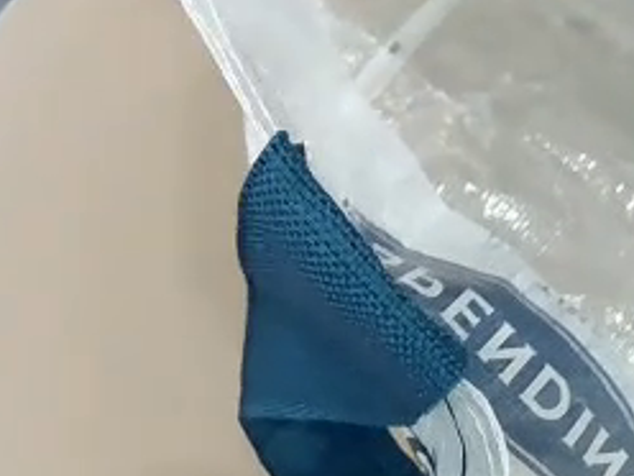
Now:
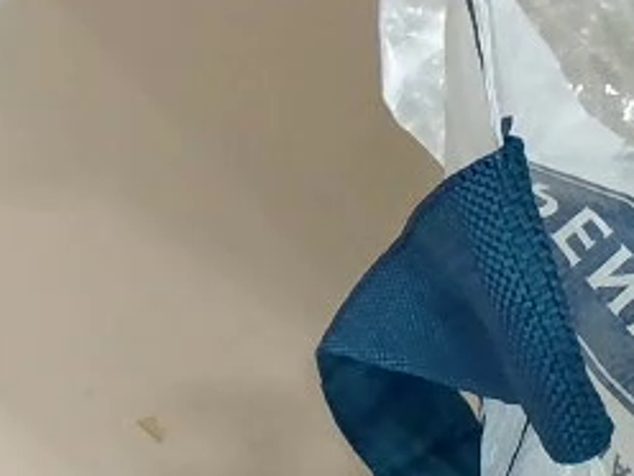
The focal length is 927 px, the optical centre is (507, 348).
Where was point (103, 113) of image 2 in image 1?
[15, 240]
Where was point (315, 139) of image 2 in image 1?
[217, 254]
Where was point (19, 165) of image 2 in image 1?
out of view
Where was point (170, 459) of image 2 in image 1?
out of view
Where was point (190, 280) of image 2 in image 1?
[108, 398]
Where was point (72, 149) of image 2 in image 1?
out of view
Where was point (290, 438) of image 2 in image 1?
out of view
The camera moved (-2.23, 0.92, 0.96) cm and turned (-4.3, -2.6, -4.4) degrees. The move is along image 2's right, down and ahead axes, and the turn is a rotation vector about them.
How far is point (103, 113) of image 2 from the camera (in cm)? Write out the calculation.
Match in image 1: (15, 240)
Lens distortion: too large to triangulate
Depth by eye ≈ 36.5 cm
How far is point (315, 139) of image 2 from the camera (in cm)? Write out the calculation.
Match in image 1: (217, 254)
Lens distortion: too large to triangulate
Depth by eye ≈ 37.0 cm
